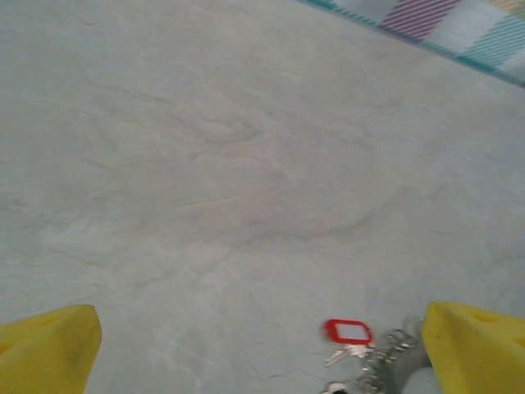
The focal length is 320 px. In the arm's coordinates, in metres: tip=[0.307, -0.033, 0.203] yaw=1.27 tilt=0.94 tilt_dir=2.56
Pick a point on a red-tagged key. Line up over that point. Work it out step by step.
Red-tagged key: pixel (343, 332)
Spot straight below the gripper: (174, 338)
Gap right in the picture ≈ 0.149 m
Gap up in the picture ≈ 0.005 m
Picture right, in the arm's axes = (cos(yaw), sin(yaw)) = (cos(1.27), sin(1.27)) = (0.296, 0.955)
Picture up, in the arm's axes = (-sin(yaw), cos(yaw)) = (-0.955, 0.296)
Move = gap right · picture right + gap up · picture up = 0.149 · (0.296, 0.955) + 0.005 · (-0.955, 0.296) = (0.039, 0.144) m
New position = tip + move = (0.307, -0.033) + (0.039, 0.144) = (0.346, 0.111) m
Length of the move = √(0.039² + 0.144²) = 0.149 m
Lined up already (within 0.02 m)? 0.149 ≥ 0.02, so no
